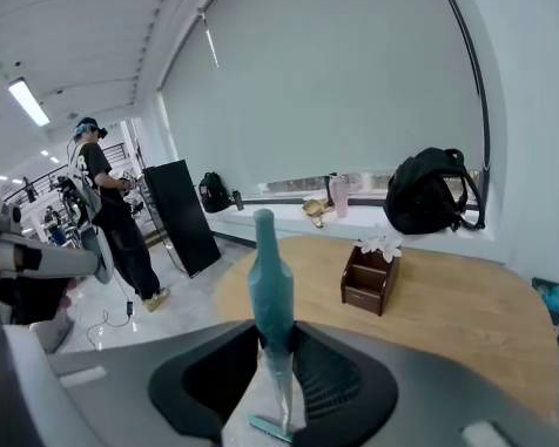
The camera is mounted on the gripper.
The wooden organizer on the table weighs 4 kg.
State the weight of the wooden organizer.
4 kg
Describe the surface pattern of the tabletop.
Light wood grain
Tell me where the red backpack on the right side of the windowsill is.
The backpack on the right side of the windowsill is black, not red.
Depth reading at the spot at <316, 298>? Roughly is fine.
0.4 m
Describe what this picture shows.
A black gripper holds a teal-handled object near a rounded wooden table in a bright room, with bags by the window and a person standing in the background.
